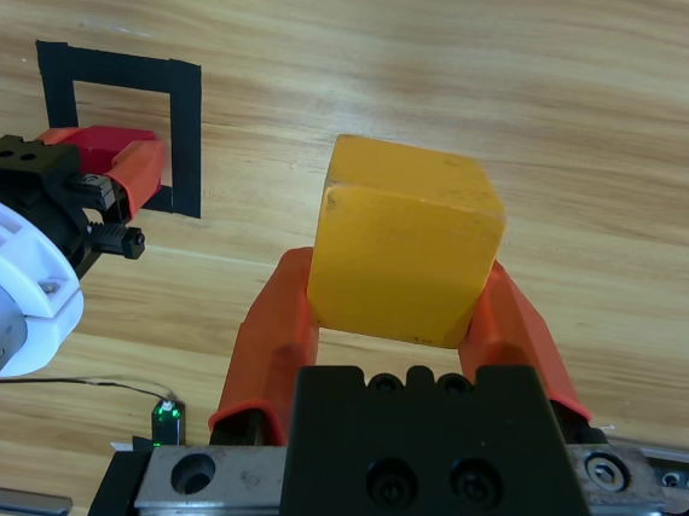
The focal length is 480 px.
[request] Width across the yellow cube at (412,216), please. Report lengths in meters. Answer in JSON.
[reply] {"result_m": 0.04}
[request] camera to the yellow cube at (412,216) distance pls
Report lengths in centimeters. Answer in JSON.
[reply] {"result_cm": 11}
